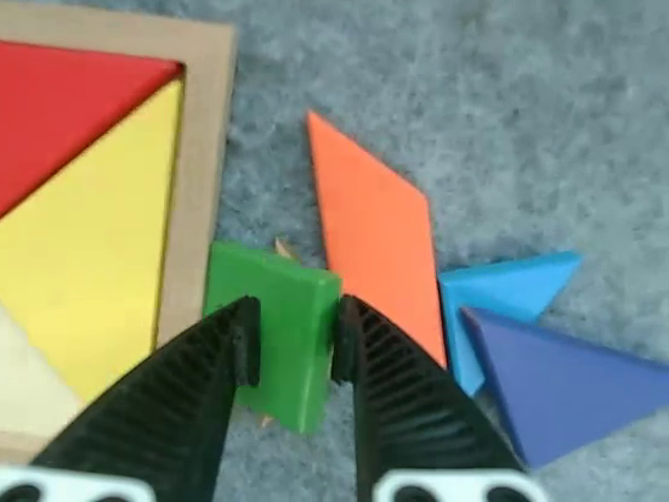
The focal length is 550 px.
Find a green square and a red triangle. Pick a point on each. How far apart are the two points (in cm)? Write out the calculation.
Green square: pixel (270, 298), depth ≈ 12.6 cm
Red triangle: pixel (3, 112), depth ≈ 13.2 cm
Gap in the image plane ≈ 7.8 cm
Depth gap = 13.2 − 12.6 = 0.6 cm
Distance = √(gap in the image plane² + depth gap²) = √(7.8² + 0.6²) = 7.8 cm
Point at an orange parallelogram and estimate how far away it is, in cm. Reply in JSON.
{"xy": [373, 230], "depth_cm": 13.2}
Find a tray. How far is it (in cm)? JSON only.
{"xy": [209, 136], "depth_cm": 13.1}
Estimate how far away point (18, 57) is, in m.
0.13
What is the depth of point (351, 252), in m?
0.13
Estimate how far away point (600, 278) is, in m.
0.14
